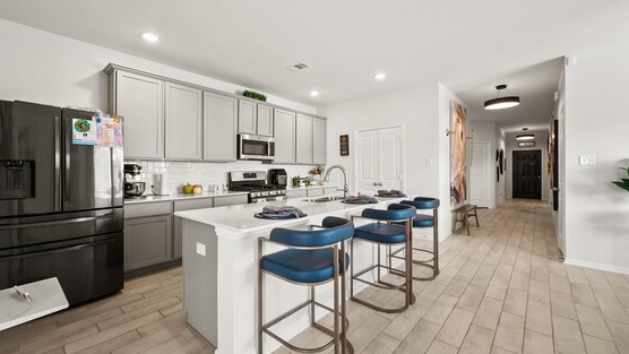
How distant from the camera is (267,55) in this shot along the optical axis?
3.62 meters

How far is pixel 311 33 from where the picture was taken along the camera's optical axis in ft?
10.1

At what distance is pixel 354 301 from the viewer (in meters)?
2.54

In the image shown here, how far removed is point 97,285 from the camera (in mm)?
2505

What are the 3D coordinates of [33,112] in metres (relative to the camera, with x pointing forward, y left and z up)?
(2.23, 2.33, 0.53)

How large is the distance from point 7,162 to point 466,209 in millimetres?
6374

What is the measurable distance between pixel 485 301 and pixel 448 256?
137 centimetres

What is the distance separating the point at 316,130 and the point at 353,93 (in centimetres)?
111

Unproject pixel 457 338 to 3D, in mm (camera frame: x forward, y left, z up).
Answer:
(2022, -1032, -1173)

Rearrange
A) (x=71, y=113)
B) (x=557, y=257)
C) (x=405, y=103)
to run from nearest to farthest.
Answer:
(x=71, y=113)
(x=557, y=257)
(x=405, y=103)

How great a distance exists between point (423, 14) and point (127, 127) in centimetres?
340

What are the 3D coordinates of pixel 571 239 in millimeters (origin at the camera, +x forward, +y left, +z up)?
(3652, -3285, -800)

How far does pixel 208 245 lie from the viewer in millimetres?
1837

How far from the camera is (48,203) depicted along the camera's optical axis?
2.28 metres

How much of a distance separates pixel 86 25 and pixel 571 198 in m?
5.96

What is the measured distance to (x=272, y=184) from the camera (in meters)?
5.13

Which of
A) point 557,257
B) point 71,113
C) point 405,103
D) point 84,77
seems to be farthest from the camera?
point 405,103

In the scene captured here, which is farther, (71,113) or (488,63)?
(488,63)

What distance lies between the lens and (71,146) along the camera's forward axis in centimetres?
240

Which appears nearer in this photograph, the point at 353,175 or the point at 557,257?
the point at 557,257

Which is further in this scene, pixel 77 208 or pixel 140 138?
pixel 140 138

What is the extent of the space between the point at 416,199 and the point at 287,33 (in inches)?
92.6

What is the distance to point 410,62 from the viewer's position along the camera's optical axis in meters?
3.91
